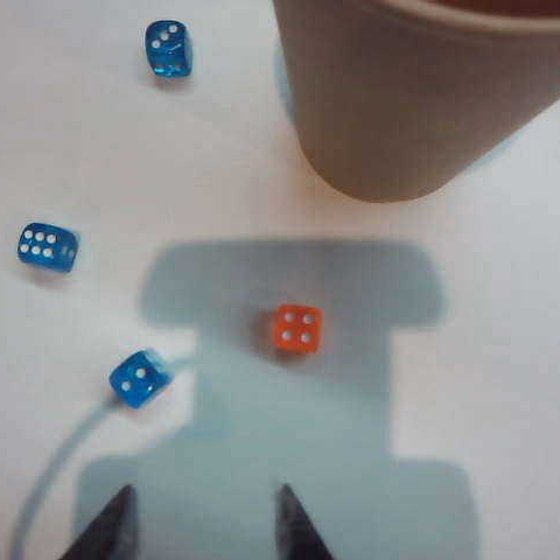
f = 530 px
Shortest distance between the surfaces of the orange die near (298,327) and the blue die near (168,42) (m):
0.076
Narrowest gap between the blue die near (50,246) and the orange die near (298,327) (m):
0.058
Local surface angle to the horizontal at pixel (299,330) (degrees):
4
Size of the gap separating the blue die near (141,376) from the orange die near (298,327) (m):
0.028
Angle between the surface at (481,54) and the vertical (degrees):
10
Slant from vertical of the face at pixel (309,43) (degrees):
8
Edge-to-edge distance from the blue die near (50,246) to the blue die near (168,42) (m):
0.054
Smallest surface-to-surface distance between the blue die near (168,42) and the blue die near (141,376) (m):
0.082
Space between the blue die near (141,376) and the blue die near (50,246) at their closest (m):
0.031
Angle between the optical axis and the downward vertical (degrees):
10
